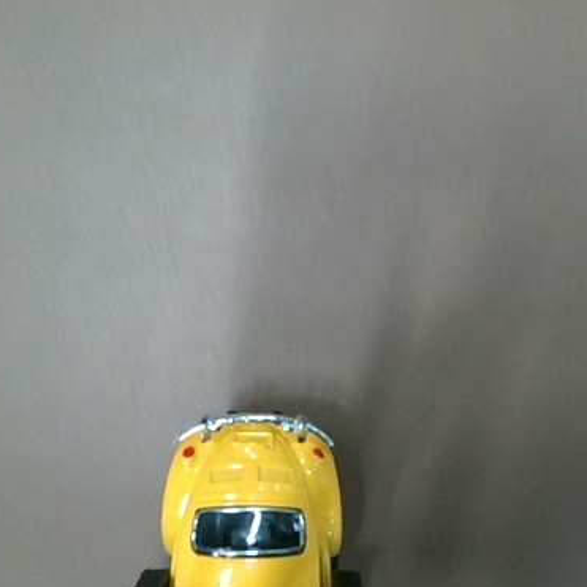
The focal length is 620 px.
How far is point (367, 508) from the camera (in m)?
0.18
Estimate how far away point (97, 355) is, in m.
0.18
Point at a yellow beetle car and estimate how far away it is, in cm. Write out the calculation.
Pixel: (253, 510)
Endpoints: (171, 579), (329, 579)
Size in the image = 329 - 171 = 158 px
Real size: about 3.7 cm
Distance = focal length * real size / size in the image = 620 * 3.7 / 158 = 14.5 cm
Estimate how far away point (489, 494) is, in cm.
18.1
